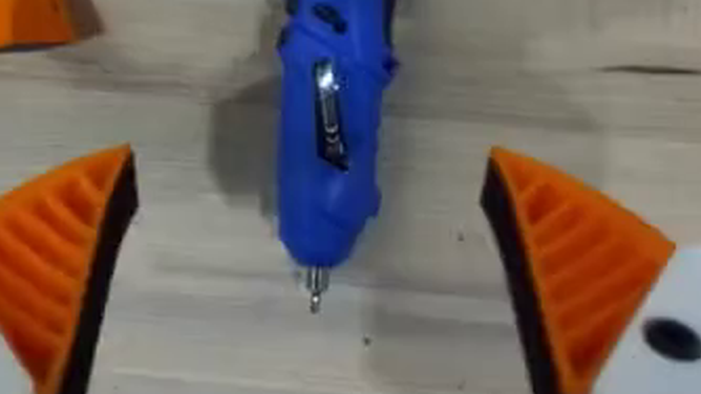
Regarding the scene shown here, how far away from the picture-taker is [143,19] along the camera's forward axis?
366mm

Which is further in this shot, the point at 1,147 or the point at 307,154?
the point at 1,147

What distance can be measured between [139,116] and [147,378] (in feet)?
0.455

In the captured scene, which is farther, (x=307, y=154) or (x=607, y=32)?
(x=607, y=32)

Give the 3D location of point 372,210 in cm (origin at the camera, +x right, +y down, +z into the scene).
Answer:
(1.0, 0.6, 36.0)

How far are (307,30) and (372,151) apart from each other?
0.063 m

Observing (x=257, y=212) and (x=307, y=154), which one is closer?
(x=307, y=154)

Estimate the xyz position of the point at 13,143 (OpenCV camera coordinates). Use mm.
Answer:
(-170, -27, 375)

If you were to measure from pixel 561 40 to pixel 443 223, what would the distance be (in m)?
0.108

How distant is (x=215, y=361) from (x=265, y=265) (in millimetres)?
58

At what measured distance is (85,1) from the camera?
36.2cm

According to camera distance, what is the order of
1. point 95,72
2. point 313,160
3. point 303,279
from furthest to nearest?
1. point 303,279
2. point 95,72
3. point 313,160

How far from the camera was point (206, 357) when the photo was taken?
0.406 m

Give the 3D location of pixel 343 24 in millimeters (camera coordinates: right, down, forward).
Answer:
(-3, -77, 335)

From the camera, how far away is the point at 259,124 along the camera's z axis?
0.382m

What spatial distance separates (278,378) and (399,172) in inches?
4.95

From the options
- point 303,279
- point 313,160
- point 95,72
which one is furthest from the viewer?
point 303,279

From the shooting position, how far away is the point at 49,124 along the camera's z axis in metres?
0.374

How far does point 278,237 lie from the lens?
39.5cm

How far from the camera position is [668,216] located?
1.332 feet

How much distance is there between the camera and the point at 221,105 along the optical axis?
14.90 inches

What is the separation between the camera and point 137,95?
0.374 metres

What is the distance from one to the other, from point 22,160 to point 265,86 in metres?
0.129
